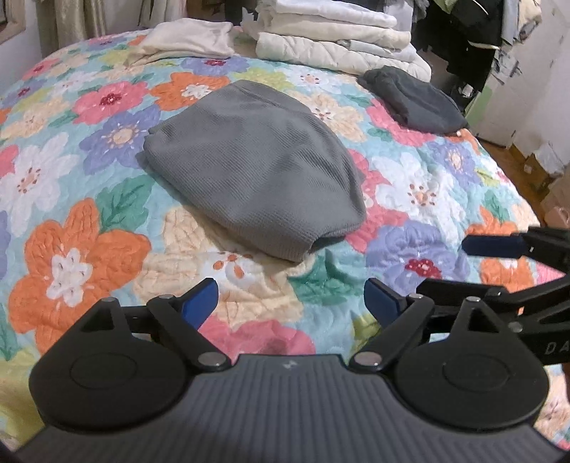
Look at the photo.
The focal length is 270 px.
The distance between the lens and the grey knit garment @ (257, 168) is 26.4 centimetres.
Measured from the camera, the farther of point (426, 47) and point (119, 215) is point (426, 47).
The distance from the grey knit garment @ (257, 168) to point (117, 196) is 16.3 centimetres.
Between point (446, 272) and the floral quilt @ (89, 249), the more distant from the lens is point (446, 272).
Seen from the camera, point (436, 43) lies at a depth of 115.0 centimetres.
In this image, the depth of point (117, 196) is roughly 25.5 centimetres.
